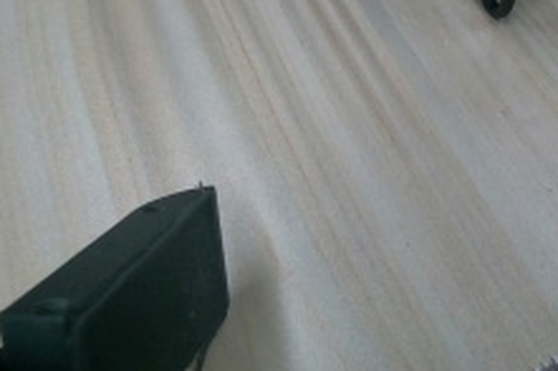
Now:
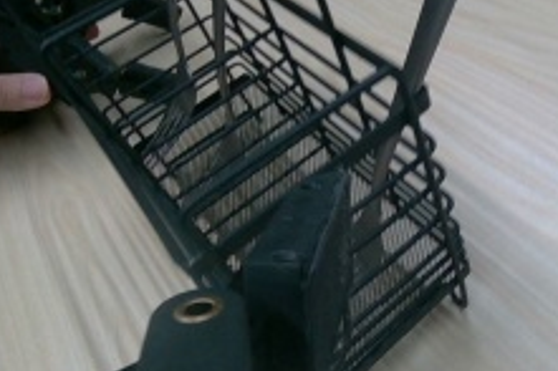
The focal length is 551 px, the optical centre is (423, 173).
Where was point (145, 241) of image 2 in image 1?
out of view
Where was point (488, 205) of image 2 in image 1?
out of view
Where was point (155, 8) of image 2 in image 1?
out of view
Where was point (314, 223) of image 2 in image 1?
on the gripper
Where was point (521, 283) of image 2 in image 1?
out of view
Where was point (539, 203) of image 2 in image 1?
out of view
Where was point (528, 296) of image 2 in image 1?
out of view
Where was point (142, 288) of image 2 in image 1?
out of view
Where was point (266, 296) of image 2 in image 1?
on the gripper
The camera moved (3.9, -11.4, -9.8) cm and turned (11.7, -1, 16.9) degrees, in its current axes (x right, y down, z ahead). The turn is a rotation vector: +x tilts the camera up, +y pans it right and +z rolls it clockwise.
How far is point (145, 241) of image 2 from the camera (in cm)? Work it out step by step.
In image 1: out of view, so can't triangulate
Depth by eye ≈ 31.0 cm
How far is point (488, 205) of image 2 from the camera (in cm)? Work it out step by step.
In image 1: out of view, so can't triangulate
Depth by eye ≈ 28.5 cm
